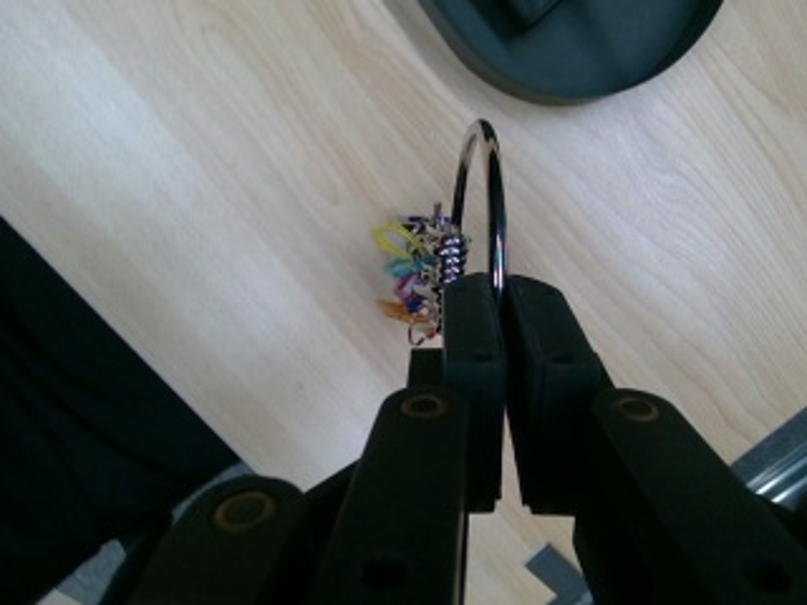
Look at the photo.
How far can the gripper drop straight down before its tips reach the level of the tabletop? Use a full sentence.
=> To bring its tips level with the tabletop, the hand must descend 19.0 cm.
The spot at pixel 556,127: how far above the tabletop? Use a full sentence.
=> Relative to the tabletop, the height of the spot at pixel 556,127 is 0.0 cm.
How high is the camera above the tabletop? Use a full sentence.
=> The lens's height over the tabletop is 29.7 cm.
